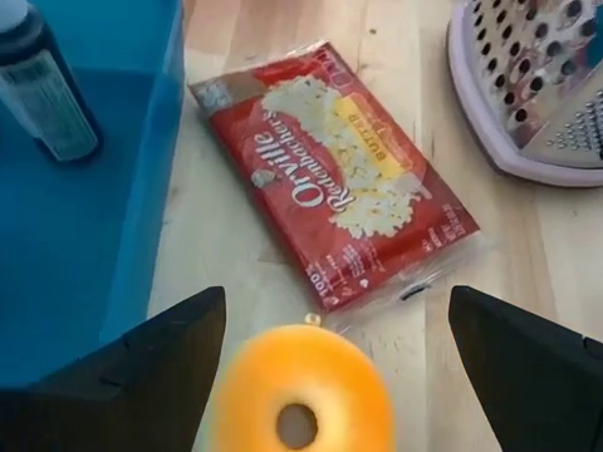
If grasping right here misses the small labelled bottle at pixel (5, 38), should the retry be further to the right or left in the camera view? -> left
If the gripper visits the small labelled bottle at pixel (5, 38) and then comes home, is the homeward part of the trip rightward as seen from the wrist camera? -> yes
